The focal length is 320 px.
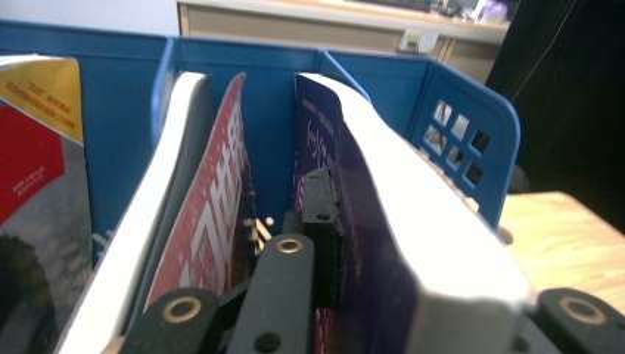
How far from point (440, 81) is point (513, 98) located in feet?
4.84

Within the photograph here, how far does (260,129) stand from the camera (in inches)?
8.24

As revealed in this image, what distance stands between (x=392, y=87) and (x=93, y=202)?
0.21 metres

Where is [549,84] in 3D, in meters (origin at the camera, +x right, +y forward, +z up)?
(1.023, 1.376, 0.400)

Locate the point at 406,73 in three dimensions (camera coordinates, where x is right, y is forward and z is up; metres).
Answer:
(0.063, 0.217, 0.071)

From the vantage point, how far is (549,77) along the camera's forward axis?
135.8 centimetres

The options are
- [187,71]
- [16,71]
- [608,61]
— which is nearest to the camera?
[16,71]

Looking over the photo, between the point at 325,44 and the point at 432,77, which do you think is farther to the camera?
the point at 325,44

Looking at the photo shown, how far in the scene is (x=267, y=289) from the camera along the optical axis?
61 mm

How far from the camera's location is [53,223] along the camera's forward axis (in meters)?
0.18

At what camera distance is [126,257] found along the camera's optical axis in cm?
6.3

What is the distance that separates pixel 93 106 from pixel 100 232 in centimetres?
9.6

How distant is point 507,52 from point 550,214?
1048mm

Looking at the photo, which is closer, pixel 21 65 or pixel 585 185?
pixel 21 65

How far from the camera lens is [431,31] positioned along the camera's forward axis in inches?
57.60

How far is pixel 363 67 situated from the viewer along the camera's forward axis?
0.21 metres

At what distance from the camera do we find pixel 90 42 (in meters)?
0.16
